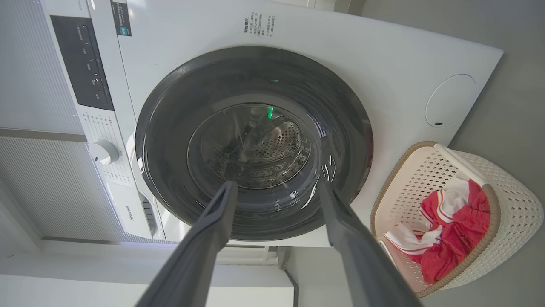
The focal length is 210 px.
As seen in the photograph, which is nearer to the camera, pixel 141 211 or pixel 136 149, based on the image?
pixel 136 149

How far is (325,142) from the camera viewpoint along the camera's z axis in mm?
412

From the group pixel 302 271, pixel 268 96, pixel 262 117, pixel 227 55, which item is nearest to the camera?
pixel 227 55

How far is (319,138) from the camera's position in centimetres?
41.4

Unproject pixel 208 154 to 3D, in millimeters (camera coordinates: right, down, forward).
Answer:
(-141, 5, 470)

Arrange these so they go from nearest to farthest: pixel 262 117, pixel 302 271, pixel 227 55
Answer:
pixel 227 55, pixel 262 117, pixel 302 271

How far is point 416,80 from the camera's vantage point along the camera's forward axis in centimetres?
37.5

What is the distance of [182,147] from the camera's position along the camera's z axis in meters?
0.415

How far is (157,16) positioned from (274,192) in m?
0.426

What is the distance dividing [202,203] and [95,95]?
0.298 meters

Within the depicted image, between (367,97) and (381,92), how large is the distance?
2.6cm

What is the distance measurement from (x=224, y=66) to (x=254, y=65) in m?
0.045

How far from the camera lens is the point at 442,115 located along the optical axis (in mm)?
413

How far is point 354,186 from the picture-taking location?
452 mm

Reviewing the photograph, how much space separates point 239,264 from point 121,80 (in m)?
1.817

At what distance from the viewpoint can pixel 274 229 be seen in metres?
0.528

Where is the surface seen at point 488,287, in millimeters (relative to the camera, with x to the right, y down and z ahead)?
(406, 251, 362)

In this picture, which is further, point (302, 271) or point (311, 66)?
point (302, 271)

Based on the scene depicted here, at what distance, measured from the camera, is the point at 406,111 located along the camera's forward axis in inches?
16.00

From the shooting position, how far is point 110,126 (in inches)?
15.83

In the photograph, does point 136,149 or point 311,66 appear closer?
point 311,66

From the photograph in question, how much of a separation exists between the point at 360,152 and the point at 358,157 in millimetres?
12

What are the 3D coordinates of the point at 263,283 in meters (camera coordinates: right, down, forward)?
(-0.058, 0.977, 1.551)
